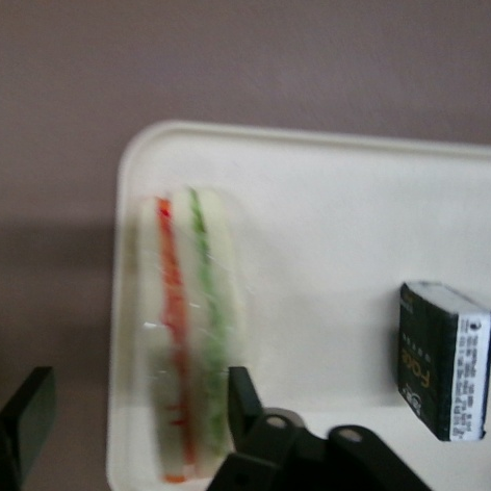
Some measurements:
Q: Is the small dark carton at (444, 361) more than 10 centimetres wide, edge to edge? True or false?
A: false
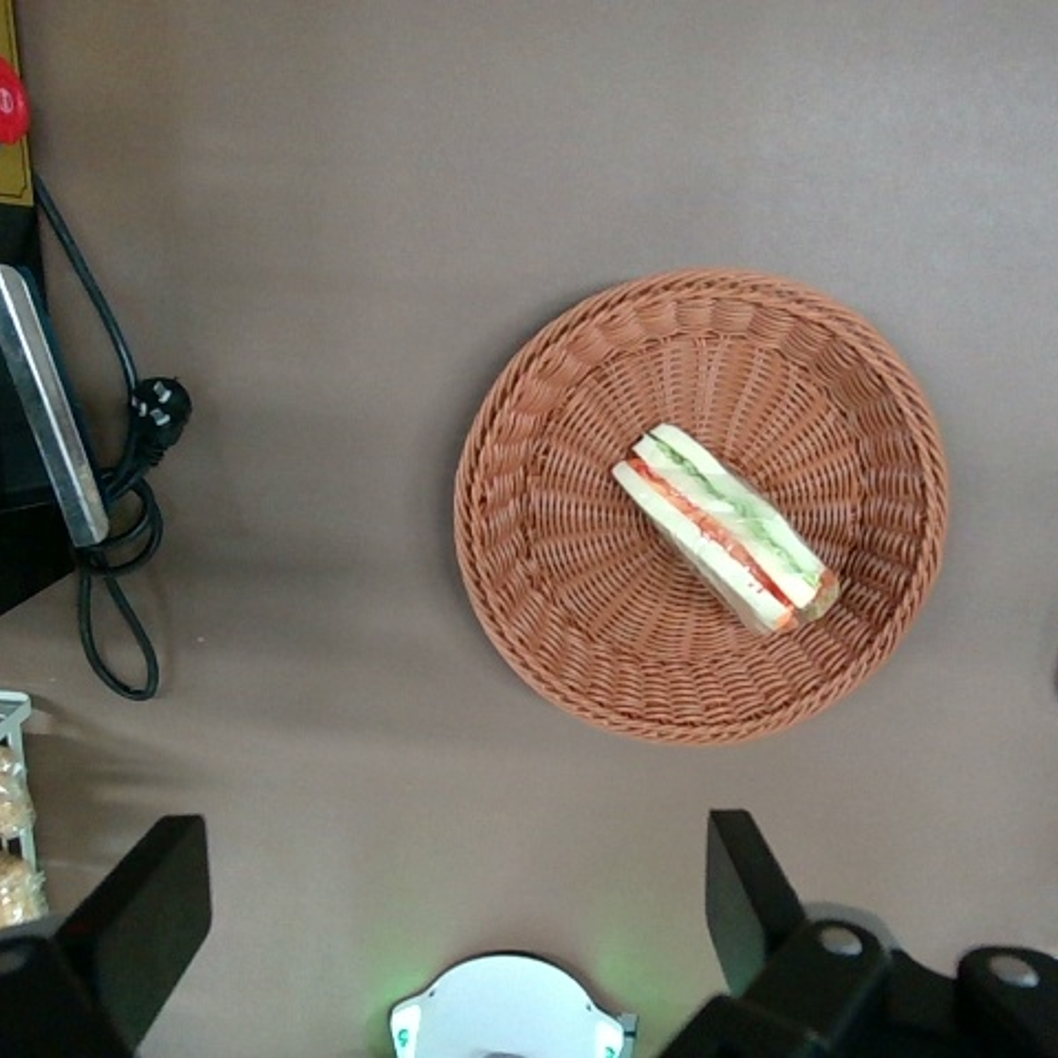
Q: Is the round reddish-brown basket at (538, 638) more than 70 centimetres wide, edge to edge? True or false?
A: false
